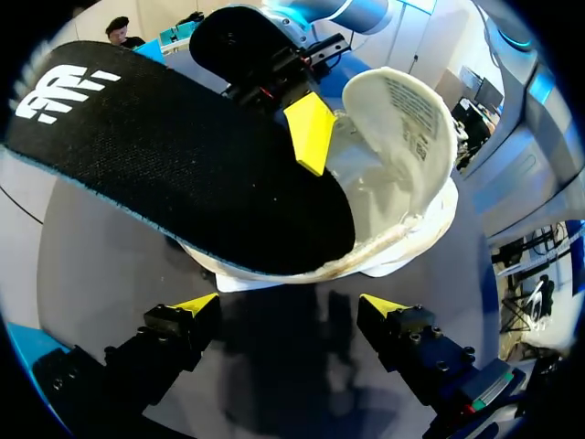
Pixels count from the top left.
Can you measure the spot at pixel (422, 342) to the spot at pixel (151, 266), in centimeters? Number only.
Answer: 23.8
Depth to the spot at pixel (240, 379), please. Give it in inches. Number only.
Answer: 5.4
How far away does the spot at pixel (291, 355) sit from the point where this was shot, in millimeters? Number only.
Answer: 150
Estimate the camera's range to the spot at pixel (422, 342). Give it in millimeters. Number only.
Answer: 52
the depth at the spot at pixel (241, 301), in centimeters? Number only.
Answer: 16.7
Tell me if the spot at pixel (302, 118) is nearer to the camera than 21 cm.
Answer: yes
